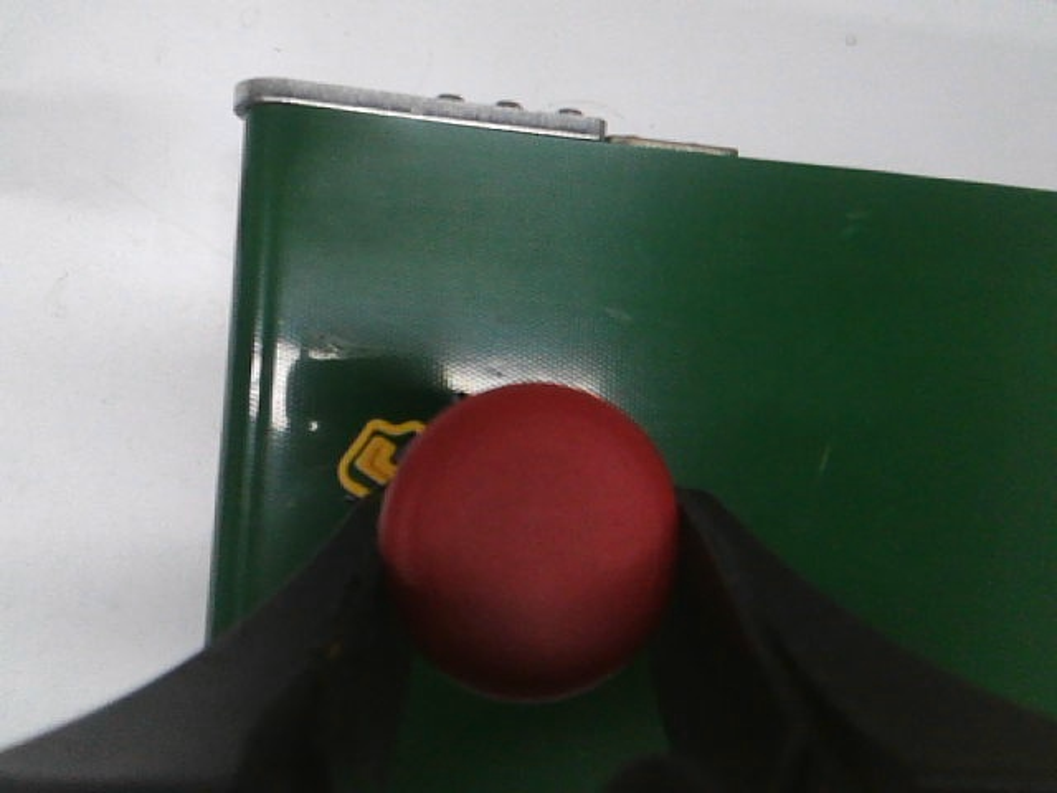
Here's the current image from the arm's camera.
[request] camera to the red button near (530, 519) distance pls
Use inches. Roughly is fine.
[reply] 4 inches
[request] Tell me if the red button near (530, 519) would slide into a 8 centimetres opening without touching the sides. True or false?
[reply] true
